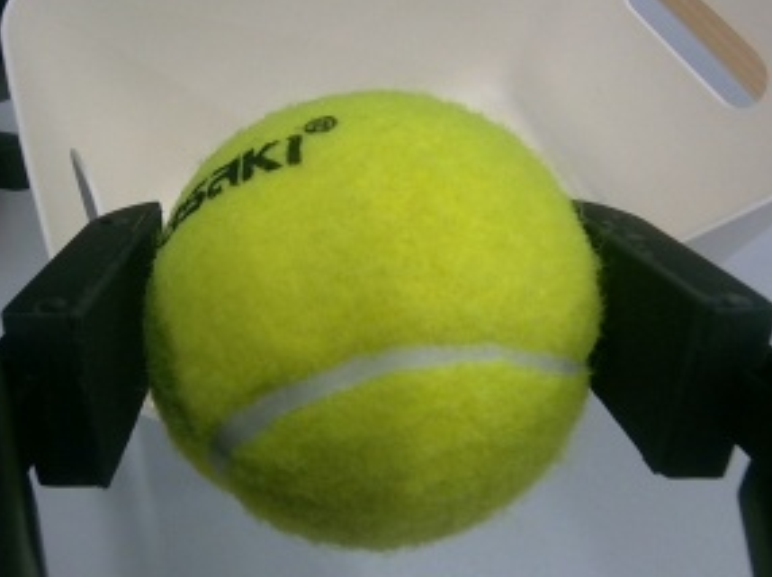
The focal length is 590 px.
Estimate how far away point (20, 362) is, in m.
0.071
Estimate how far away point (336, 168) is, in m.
0.075
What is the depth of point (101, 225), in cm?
9.5
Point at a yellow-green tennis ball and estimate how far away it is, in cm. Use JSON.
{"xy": [376, 300], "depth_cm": 6.8}
